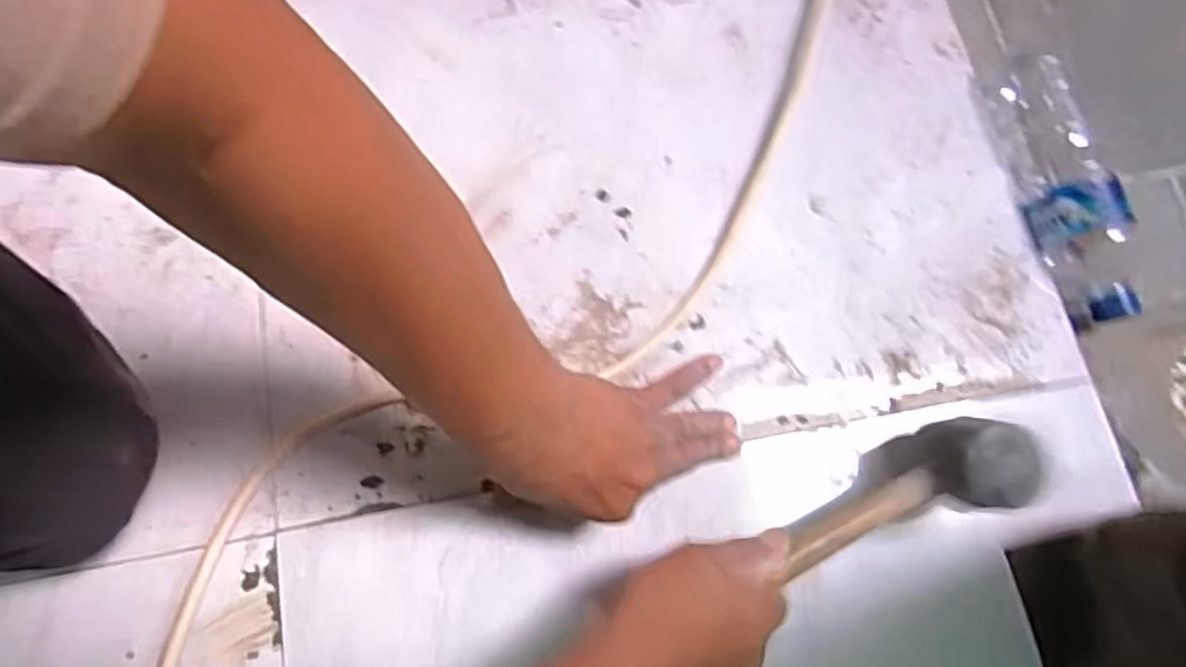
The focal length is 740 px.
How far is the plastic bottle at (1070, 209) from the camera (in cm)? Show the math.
Opposite edges: (1016, 55), (1119, 319)
Real size: about 22.6 cm
Size in the image = sqrt((1119 - 1016)^2 + (319 - 55)^2) = 283 px
Distance from the camera = focal length * real size / size in the image = 740 * 22.6 / 283 = 59.1 cm
